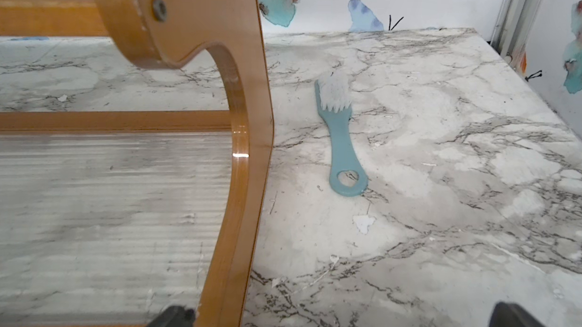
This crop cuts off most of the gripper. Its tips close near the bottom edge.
the teal utensil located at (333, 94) less than 130 mm from the end effector fingertips
(yes/no) no
